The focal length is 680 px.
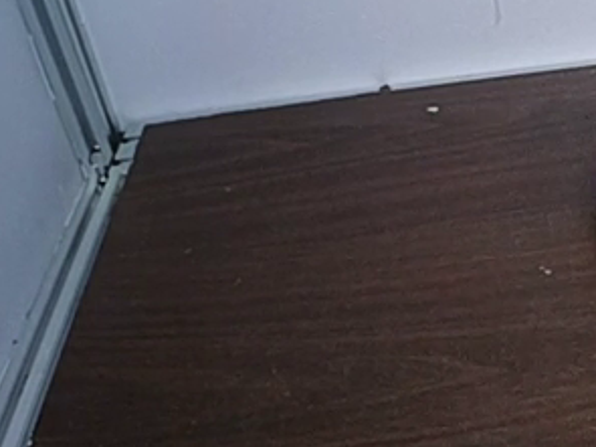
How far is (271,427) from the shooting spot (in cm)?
27.0

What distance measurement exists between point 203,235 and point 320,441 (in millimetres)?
153

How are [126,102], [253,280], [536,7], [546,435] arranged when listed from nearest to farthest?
[546,435] → [253,280] → [536,7] → [126,102]

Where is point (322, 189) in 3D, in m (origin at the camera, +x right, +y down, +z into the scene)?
(0.014, -0.020, 0.391)

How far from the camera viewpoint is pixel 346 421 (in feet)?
0.876

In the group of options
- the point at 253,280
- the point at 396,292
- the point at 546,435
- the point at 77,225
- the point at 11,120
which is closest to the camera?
the point at 546,435

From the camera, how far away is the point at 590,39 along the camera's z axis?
0.469 m

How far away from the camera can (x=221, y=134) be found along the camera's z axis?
1.505 ft

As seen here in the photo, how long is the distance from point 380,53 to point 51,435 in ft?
1.116

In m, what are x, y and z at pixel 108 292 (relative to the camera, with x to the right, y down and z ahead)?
(-0.100, 0.037, 0.350)

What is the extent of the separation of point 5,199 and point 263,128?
179 mm

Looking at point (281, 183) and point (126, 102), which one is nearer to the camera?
point (281, 183)

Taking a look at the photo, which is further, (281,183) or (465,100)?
(465,100)

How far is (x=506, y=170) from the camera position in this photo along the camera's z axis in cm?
37.4

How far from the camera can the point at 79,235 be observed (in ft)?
1.339

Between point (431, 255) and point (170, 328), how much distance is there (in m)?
0.132

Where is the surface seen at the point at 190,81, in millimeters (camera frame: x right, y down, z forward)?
(-79, -105, 494)

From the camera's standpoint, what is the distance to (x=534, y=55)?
18.76 inches

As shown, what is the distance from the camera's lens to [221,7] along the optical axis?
1.508 ft

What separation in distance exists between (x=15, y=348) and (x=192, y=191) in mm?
143

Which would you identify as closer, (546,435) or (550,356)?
(546,435)

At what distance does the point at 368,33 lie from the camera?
47.0 cm

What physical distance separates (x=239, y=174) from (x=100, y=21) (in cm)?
16.6
